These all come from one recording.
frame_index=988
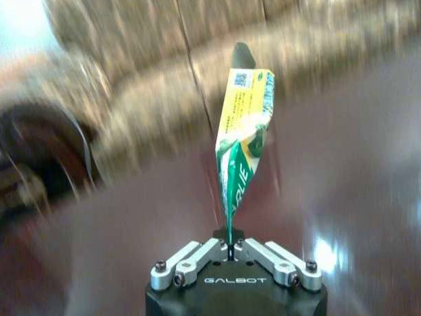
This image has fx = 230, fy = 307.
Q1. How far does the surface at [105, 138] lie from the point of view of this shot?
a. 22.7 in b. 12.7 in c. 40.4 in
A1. c. 40.4 in

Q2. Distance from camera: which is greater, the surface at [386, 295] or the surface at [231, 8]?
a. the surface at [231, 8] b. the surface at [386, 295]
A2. a. the surface at [231, 8]

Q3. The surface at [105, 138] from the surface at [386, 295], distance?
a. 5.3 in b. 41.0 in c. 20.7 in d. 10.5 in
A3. b. 41.0 in

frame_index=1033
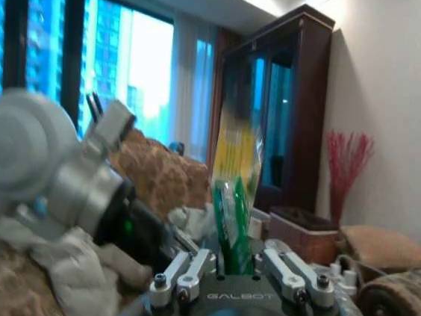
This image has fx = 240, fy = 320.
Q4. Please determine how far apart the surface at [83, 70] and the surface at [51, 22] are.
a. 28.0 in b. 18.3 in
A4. b. 18.3 in

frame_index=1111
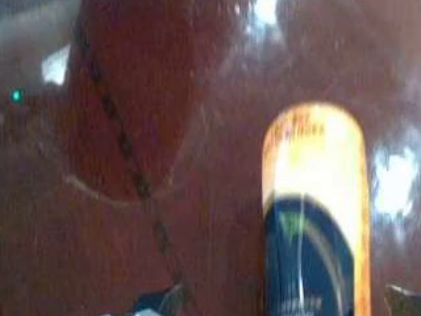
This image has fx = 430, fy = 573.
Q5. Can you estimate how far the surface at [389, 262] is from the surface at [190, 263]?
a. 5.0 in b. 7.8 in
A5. a. 5.0 in

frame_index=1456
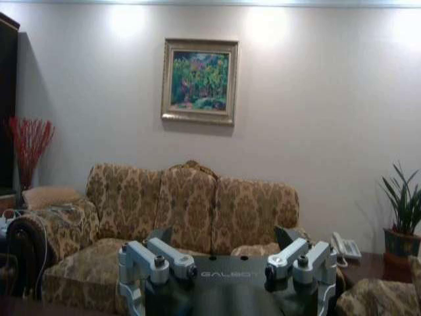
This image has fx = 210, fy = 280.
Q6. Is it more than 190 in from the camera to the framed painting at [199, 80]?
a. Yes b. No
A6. b. No

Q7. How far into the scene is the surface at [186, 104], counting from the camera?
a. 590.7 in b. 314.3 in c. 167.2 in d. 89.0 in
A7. d. 89.0 in

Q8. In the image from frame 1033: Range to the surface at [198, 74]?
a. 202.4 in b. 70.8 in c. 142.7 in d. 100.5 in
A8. c. 142.7 in

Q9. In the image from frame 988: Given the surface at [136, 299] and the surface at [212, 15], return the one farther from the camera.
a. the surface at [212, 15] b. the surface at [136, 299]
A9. a. the surface at [212, 15]

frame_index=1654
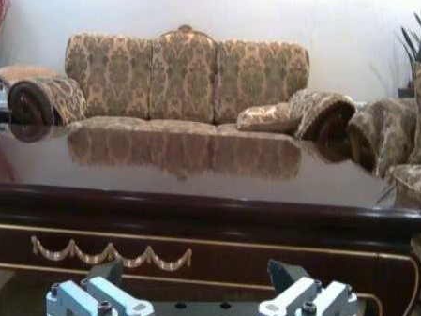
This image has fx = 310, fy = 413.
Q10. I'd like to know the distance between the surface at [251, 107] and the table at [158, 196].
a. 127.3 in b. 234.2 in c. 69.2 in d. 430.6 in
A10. c. 69.2 in

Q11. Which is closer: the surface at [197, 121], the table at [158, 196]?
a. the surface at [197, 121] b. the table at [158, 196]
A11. b. the table at [158, 196]

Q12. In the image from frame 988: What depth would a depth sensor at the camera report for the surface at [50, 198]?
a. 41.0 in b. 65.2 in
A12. a. 41.0 in

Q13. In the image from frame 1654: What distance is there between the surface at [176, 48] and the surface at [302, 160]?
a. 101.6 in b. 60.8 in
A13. b. 60.8 in

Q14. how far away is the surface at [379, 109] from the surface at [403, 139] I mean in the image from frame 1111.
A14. 1.0 in.

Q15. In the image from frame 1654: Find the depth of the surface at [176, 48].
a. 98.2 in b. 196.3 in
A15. a. 98.2 in

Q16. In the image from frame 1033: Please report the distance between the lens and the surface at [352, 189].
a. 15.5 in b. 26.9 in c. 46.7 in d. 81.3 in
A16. d. 81.3 in

